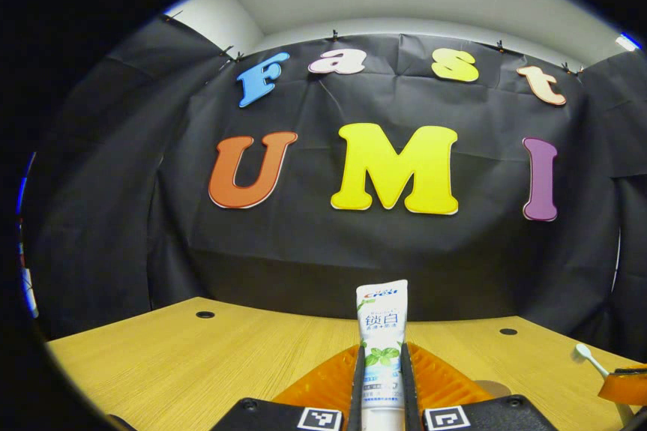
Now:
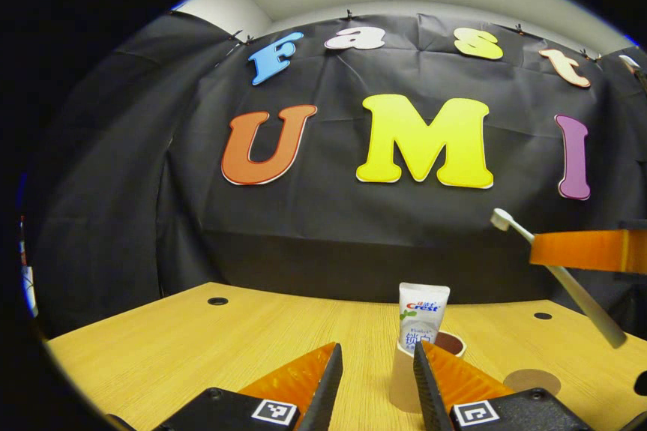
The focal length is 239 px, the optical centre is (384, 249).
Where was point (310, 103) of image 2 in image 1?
[292, 129]
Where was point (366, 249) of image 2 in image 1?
[338, 270]
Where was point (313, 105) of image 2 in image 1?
[294, 132]
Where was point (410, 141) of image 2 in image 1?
[381, 170]
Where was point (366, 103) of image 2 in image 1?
[342, 132]
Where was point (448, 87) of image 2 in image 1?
[421, 113]
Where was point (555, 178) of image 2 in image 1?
[521, 201]
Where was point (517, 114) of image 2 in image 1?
[486, 138]
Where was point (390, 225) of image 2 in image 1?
[361, 249]
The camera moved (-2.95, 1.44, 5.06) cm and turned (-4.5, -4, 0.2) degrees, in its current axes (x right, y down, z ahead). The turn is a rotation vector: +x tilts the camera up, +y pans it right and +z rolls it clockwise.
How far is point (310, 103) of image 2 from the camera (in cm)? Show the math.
In image 1: (292, 129)
Lens distortion: too large to triangulate
Depth ≈ 50.8 cm
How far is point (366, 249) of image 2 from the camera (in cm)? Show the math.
In image 1: (338, 270)
Lens distortion: small
Corrected for the turn = (338, 270) rotated by (4.5, 4, -0.2) degrees = (355, 251)
Shift in x = 355 - 366 = -11 px
Pixels from centre = 355 - 384 = -29 px
Depth = (focal length * move right - pixels from centre * move ahead) / shift = (239 * (-2.95) - (-29) * 5.06) / (-11) = (-705.05 - (-146.74)) / (-11) = -558.31 / (-11) = 50.8 cm
